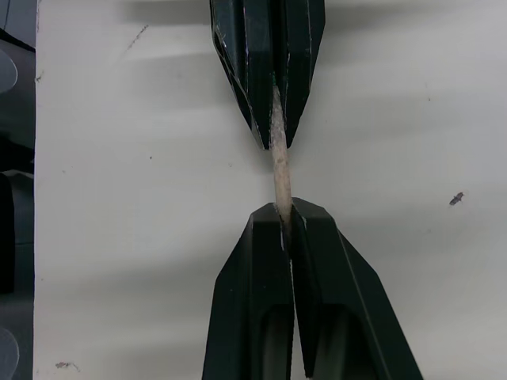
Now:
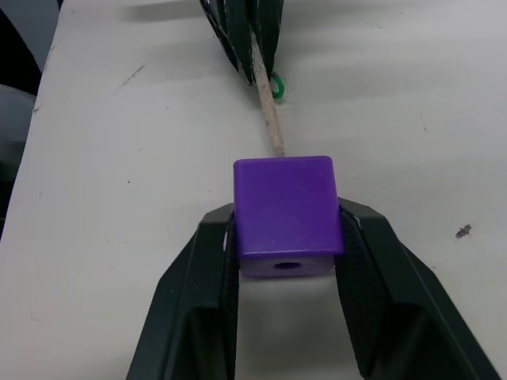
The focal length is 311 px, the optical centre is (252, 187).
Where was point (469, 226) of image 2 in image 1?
[461, 194]
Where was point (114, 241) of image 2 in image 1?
[145, 216]
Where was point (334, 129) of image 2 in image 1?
[346, 100]
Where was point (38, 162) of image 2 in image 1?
[53, 138]
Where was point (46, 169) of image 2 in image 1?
[63, 145]
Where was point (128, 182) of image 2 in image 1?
[150, 158]
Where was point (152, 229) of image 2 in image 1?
[180, 205]
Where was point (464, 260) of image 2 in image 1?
[455, 224]
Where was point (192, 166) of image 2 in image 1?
[211, 141]
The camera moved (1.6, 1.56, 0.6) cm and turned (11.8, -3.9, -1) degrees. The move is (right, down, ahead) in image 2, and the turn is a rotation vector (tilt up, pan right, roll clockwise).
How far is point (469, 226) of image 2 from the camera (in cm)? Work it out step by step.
Match in image 1: (461, 194)
Lens distortion: small
With the camera's turn undone = (461, 194) rotated by (-11.8, 3.9, 1) degrees = (499, 266)
Parallax in y = 266 - 226 = 40 px
Pixels from centre = 266 - 187 = 79 px
Depth = (focal length * move down - pixels from centre * move ahead) / parallax = (311 * 1.56 - 79 * 0.6) / 40 = (485.16 - 47.4) / 40 = 437.76 / 40 = 10.9 cm
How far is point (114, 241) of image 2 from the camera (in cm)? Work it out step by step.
Match in image 1: (145, 216)
Lens distortion: small
With the camera's turn undone = (145, 216) rotated by (-11.8, 3.9, 1) degrees = (163, 280)
Parallax in x = 163 - 114 = 49 px
Pixels from centre = 163 - 252 = -89 px
Depth = (focal length * move right - pixels from centre * move ahead) / parallax = (311 * 1.6 - (-89) * 0.6) / 49 = (497.6 - (-53.4)) / 49 = 551 / 49 = 11.2 cm
